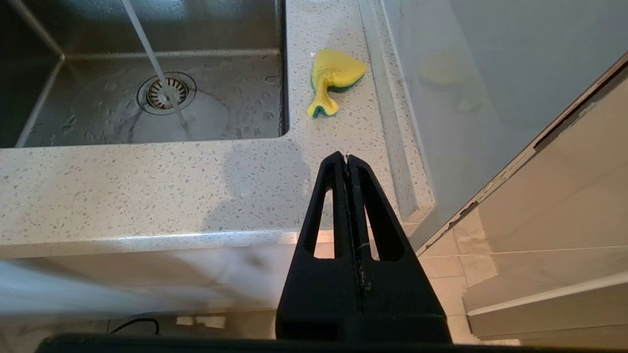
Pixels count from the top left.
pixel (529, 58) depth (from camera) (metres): 0.149
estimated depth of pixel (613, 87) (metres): 0.115
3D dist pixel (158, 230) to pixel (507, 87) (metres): 0.289
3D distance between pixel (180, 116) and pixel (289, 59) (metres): 0.322
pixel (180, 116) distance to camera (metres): 0.611
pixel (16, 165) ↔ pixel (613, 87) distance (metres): 0.462
